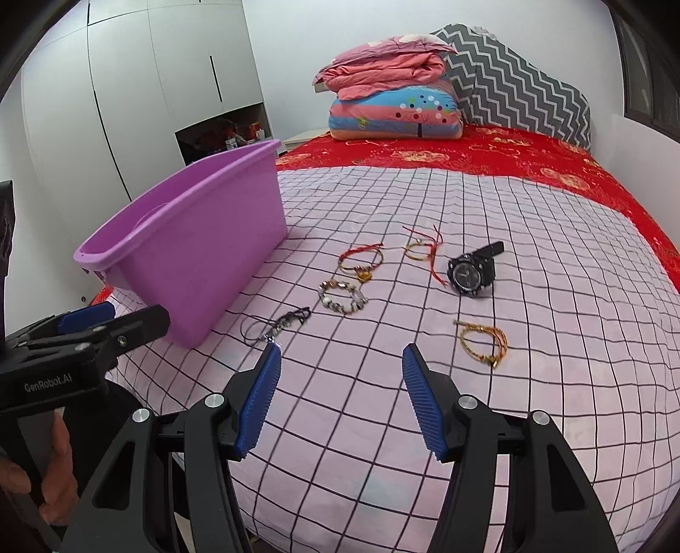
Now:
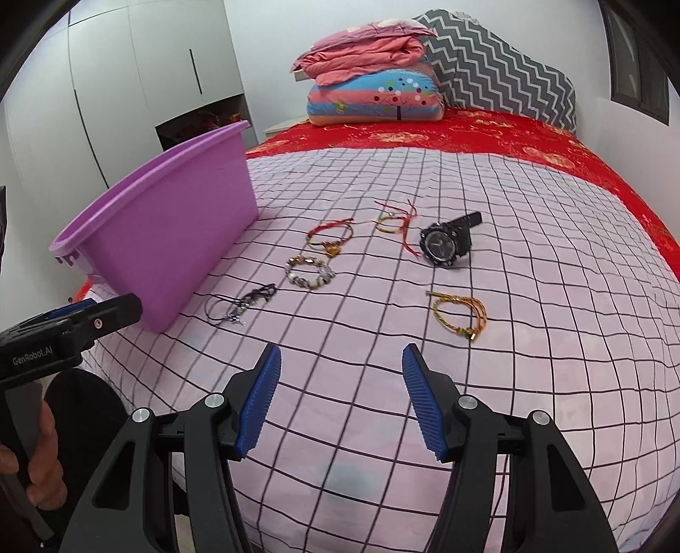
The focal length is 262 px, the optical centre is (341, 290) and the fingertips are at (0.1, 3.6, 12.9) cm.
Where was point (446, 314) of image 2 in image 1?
[471, 343]
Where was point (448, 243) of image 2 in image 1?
[474, 274]
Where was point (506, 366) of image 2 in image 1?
[523, 391]
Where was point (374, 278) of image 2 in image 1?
[405, 305]
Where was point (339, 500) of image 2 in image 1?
[373, 511]
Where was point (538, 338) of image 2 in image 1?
[552, 365]
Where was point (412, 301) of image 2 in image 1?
[441, 330]
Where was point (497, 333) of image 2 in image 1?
[516, 361]
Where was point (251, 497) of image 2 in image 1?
[287, 508]
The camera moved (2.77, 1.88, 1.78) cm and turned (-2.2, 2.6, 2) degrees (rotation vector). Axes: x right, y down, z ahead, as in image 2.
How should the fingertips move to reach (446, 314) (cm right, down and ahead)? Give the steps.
Same point in image 1: (471, 343)
Lens distortion: too large to triangulate
Depth ≈ 25.8 cm
Right of the camera ≈ 11.0 cm
Down from the camera ≈ 2.6 cm
Offset = (right, down, depth) - fingertips = (11.0, 2.6, 25.8) - (0.1, 3.6, 12.9) = (10.9, -1.0, 12.9) cm
If I closed now, would that point be between the fingertips? no
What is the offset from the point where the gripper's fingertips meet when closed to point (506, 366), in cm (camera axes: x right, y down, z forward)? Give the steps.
Same point in image 1: (523, 391)
Lens distortion: too large to triangulate
Depth ≈ 20.4 cm
Right of the camera ≈ 15.6 cm
Down from the camera ≈ 7.2 cm
Offset = (right, down, depth) - fingertips = (15.6, 7.2, 20.4) - (0.1, 3.6, 12.9) = (15.5, 3.6, 7.5) cm
If I closed now, would that point be between the fingertips? no
